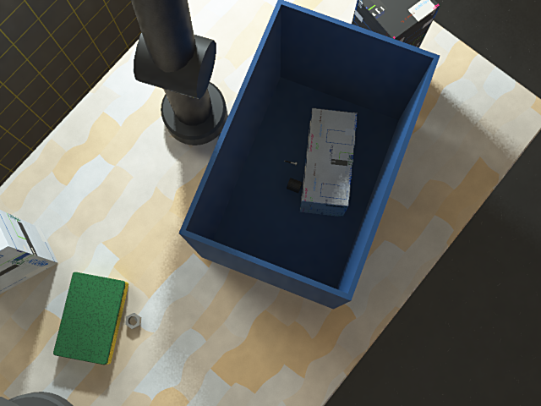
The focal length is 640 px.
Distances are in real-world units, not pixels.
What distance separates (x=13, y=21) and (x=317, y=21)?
497 mm

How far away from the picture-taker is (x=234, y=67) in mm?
974

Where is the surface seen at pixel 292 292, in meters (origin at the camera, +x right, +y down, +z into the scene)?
(0.031, 0.123, 0.885)

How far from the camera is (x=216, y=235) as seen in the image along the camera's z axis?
0.919 metres

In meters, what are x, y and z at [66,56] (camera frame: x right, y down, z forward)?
(-0.367, -0.263, 1.154)

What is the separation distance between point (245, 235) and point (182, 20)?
1.168ft

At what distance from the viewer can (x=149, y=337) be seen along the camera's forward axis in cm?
89.4

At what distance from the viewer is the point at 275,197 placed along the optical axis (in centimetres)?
92.9

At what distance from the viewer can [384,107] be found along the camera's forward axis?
0.928 metres

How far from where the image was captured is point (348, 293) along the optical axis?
68.5 centimetres

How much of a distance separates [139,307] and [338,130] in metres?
0.370

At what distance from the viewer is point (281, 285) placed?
0.845 meters

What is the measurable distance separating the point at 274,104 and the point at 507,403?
95.8cm

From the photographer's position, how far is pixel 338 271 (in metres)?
0.907

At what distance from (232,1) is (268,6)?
5.6cm

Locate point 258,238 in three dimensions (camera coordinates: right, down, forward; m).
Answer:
(-0.018, 0.050, 0.918)

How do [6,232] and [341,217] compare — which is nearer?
[6,232]

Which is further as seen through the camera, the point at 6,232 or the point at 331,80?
the point at 331,80

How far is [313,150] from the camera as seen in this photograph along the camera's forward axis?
862mm

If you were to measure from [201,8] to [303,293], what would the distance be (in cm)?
47.0
